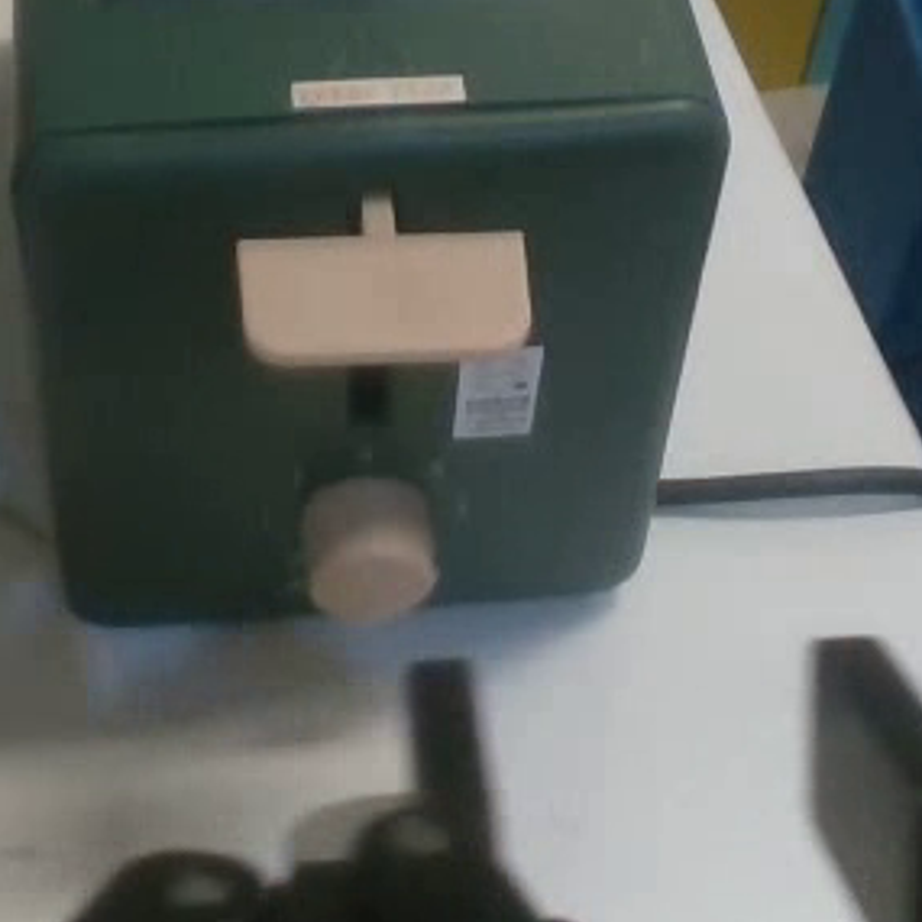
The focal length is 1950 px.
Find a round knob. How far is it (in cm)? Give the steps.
Location: (370, 554)
Endpoints: (305, 558), (430, 543)
Apparent size = sqrt((430 - 305)^2 + (558 - 543)^2) = 126 px
Real size: about 2.6 cm
Depth = focal length * real size / apparent size = 1950 * 2.6 / 126 = 40.2 cm
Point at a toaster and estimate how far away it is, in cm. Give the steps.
Location: (370, 160)
Endpoints: (21, 137), (726, 137)
Apparent size = 726 - 21 = 705 px
Real size: about 12.3 cm
Depth = focal length * real size / apparent size = 1950 * 12.3 / 705 = 34.0 cm
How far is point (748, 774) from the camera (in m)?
0.434
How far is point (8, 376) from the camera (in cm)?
50.4
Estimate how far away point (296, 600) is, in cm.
44.5
